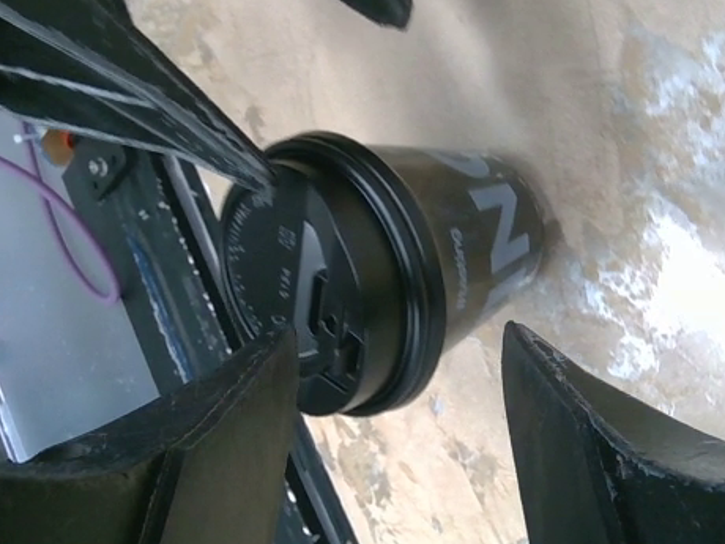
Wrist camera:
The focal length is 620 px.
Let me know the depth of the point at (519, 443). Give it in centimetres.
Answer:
around 12.3 centimeters
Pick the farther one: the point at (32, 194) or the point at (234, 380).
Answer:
the point at (32, 194)
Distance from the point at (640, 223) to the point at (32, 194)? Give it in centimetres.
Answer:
around 54.3 centimeters
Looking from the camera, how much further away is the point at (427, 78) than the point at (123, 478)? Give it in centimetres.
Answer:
around 20.4 centimeters
